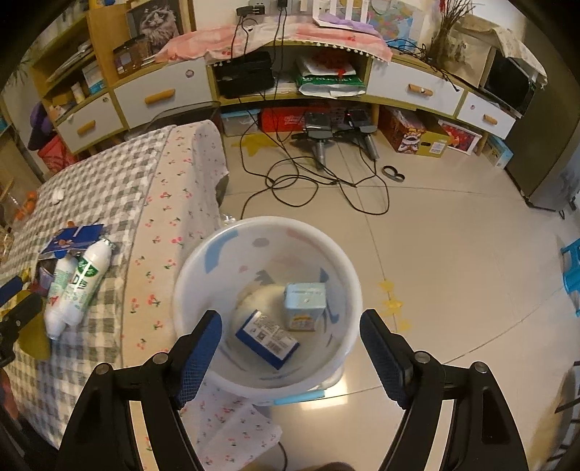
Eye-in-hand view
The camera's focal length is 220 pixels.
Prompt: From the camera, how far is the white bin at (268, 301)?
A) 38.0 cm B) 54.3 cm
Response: A)

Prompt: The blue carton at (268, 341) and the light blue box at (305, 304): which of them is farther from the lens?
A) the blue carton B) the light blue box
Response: A)

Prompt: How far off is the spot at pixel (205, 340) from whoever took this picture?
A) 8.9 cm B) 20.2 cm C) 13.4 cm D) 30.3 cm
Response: A)

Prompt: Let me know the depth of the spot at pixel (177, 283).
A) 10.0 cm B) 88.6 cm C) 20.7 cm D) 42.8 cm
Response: C)

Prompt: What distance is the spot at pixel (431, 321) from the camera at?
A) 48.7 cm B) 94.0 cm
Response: A)

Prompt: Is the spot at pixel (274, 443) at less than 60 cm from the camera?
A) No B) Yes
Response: B)

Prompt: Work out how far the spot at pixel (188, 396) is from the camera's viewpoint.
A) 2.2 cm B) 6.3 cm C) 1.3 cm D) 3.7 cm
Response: B)

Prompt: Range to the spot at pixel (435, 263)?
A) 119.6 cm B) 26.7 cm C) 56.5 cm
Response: C)

